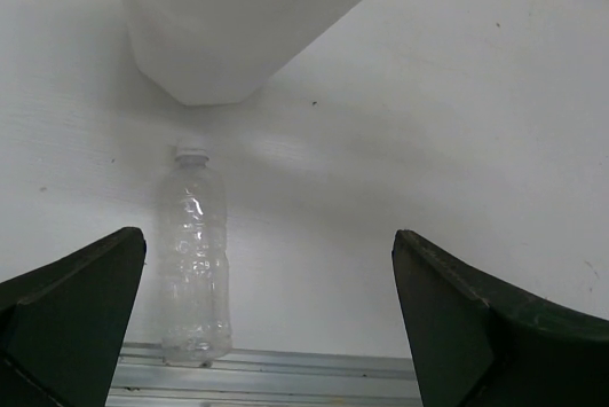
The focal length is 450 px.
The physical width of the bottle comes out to 0.068 meters.
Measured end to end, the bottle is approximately 0.221 meters.
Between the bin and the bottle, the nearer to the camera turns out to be the bin.
